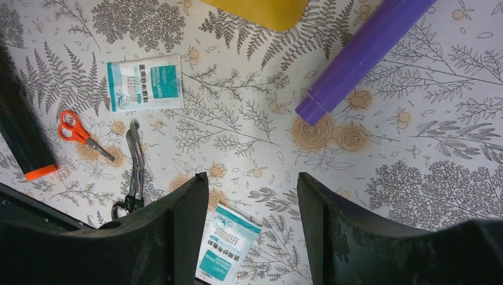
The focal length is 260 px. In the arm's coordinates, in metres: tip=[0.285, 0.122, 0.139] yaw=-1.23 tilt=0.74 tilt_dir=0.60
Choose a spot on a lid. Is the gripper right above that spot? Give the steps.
Lid: at (47, 169)
Spot straight below the gripper: (282, 141)
Gap right in the picture ≈ -0.310 m
Gap up in the picture ≈ -0.042 m
Picture right, in the arm's axes = (cos(yaw), sin(yaw)) = (cos(-1.23), sin(-1.23)) = (0.334, -0.942)
Picture up, in the arm's axes = (-sin(yaw), cos(yaw)) = (0.942, 0.334)
Move = gap right · picture right + gap up · picture up = -0.310 · (0.334, -0.942) + (-0.042) · (0.942, 0.334) = (-0.143, 0.278) m
Goal = tip + move = (0.285, 0.122) + (-0.143, 0.278) = (0.142, 0.400) m
Distance to move = √((-0.143)² + 0.278²) = 0.313 m
Lined up (within 0.02 m)? 0.313 ≥ 0.02, so no
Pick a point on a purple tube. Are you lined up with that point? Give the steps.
Purple tube: at (398, 13)
Spot straight below the gripper: (282, 141)
Gap right in the picture ≈ 0.100 m
Gap up in the picture ≈ 0.113 m
Picture right, in the arm's axes = (cos(yaw), sin(yaw)) = (cos(-1.23), sin(-1.23)) = (0.334, -0.942)
Picture up, in the arm's axes = (-sin(yaw), cos(yaw)) = (0.942, 0.334)
Move = gap right · picture right + gap up · picture up = 0.100 · (0.334, -0.942) + 0.113 · (0.942, 0.334) = (0.140, -0.056) m
Goal = tip + move = (0.285, 0.122) + (0.140, -0.056) = (0.425, 0.066) m
Distance to move = √(0.140² + (-0.056)²) = 0.151 m
Lined up (within 0.02 m)? 0.151 ≥ 0.02, so no
